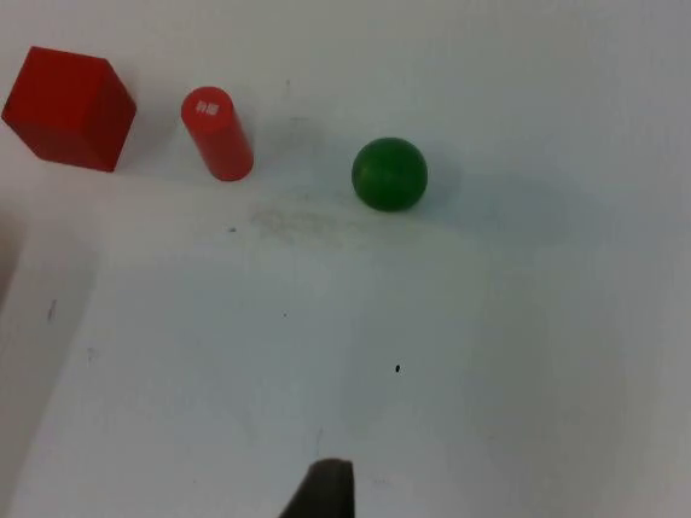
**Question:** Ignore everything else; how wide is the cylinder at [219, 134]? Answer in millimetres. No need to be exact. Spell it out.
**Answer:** twenty-seven millimetres

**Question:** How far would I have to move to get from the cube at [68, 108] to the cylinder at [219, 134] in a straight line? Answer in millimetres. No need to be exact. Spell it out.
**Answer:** eighty-nine millimetres

